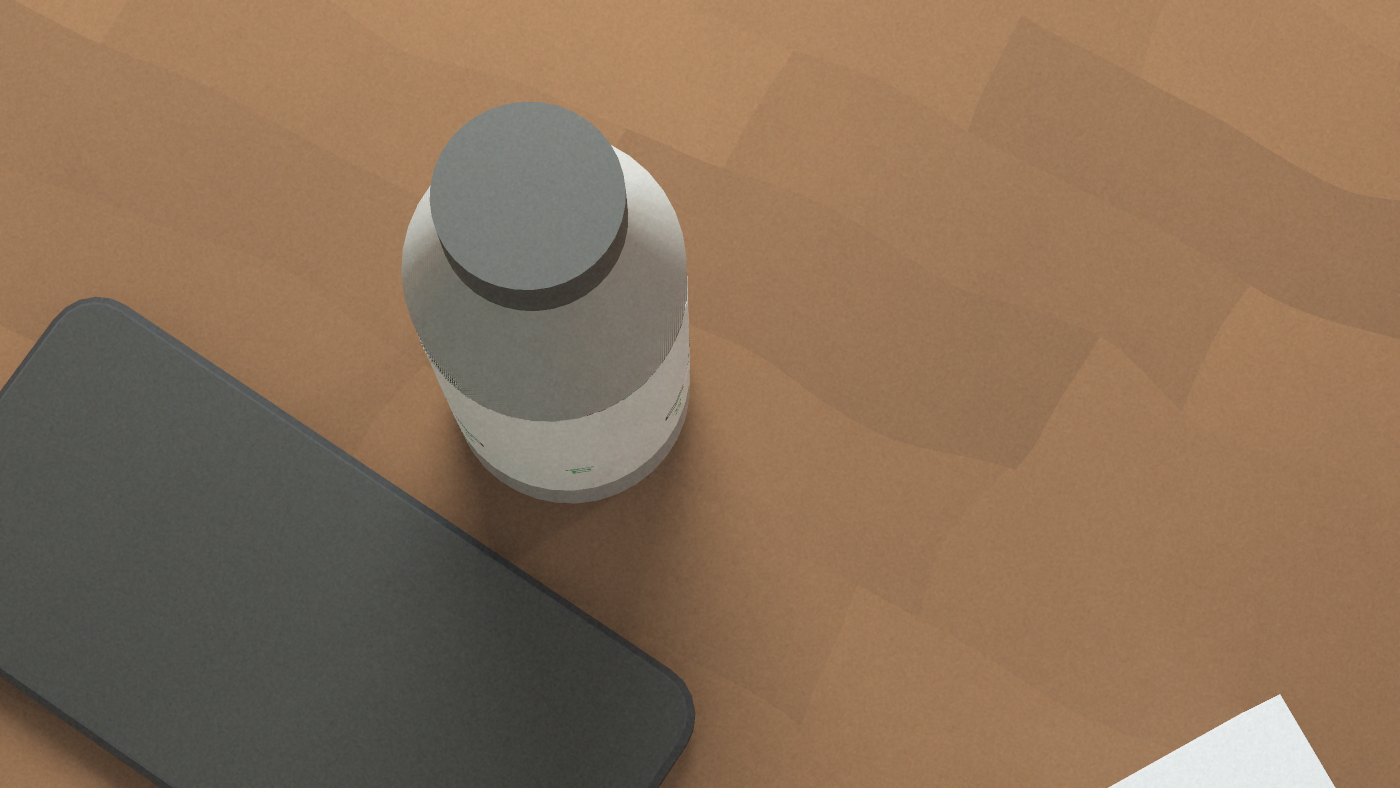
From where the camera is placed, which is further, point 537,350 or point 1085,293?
point 1085,293

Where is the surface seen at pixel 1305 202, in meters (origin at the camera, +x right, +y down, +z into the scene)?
(0.124, -0.039, 0.545)

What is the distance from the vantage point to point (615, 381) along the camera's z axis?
44.0 cm

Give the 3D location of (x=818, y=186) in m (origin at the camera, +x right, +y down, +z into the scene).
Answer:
(0.024, -0.043, 0.546)

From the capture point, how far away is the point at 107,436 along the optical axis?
527 millimetres

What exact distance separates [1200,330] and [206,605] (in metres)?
0.207

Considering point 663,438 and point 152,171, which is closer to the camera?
point 663,438

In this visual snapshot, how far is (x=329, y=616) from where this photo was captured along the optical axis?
51.9 centimetres

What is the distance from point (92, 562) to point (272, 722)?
4.8 centimetres

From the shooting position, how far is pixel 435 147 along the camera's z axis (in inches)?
21.57

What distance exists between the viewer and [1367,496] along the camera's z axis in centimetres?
53.2

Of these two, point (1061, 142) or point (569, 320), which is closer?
point (569, 320)

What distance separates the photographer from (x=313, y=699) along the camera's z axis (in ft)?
1.691

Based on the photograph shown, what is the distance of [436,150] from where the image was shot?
0.548m

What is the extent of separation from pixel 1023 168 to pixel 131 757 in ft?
0.703

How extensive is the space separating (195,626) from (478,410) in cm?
9.4

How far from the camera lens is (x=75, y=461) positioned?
526 mm
